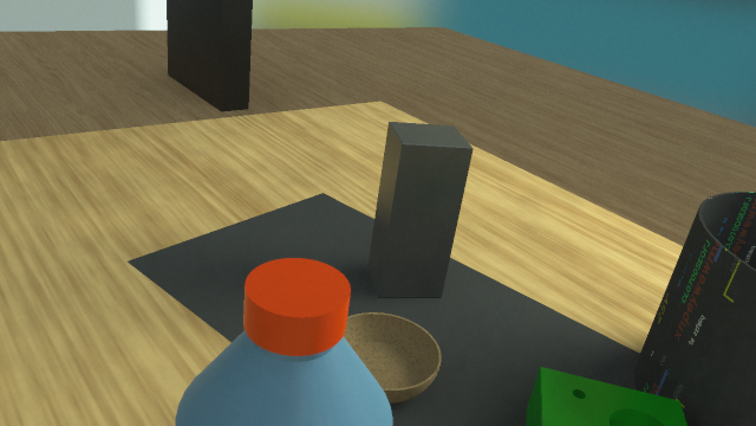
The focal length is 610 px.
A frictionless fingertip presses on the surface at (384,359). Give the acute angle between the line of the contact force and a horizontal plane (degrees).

90 degrees

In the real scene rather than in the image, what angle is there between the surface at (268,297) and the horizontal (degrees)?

0 degrees

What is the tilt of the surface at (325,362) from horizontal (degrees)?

57 degrees

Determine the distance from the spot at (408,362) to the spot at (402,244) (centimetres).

8.6 cm

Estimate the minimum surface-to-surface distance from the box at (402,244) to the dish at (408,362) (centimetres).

4.5 cm

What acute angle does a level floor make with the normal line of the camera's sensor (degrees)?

26 degrees

